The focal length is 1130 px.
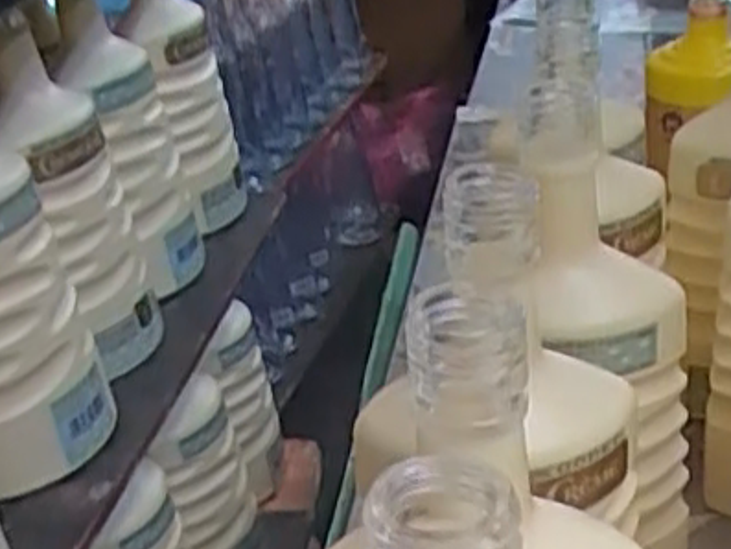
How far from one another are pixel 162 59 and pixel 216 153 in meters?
0.09

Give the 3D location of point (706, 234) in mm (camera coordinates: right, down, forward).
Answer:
(180, -21, 593)

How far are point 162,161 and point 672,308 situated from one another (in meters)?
0.41

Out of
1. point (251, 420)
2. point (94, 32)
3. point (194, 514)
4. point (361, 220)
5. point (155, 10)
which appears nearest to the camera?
point (94, 32)

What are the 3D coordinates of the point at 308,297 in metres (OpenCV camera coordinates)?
(-0.065, 0.026, 1.284)

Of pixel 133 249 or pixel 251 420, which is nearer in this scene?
pixel 133 249

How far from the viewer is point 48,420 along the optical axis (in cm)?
61.6

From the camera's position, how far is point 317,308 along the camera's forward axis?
131.9 centimetres

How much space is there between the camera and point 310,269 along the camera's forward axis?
4.268 ft

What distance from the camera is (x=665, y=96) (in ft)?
2.23

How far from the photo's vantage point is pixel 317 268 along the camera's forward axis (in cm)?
132.6

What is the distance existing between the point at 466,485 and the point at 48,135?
45.5cm

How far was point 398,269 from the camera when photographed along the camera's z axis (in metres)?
0.77

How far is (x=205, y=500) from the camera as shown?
84.7cm

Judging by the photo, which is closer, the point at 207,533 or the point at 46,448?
the point at 46,448

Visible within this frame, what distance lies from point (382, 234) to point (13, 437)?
824mm

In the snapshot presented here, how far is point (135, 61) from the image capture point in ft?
2.31

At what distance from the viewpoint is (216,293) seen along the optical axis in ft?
2.63

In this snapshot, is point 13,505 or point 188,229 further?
point 188,229

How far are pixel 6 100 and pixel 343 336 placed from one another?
0.83m

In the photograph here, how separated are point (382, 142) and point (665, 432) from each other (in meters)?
0.99

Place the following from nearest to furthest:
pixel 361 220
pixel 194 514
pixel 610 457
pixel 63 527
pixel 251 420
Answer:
pixel 610 457
pixel 63 527
pixel 194 514
pixel 251 420
pixel 361 220

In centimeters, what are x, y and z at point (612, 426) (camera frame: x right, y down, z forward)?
(8.5, 5.2, 38.5)
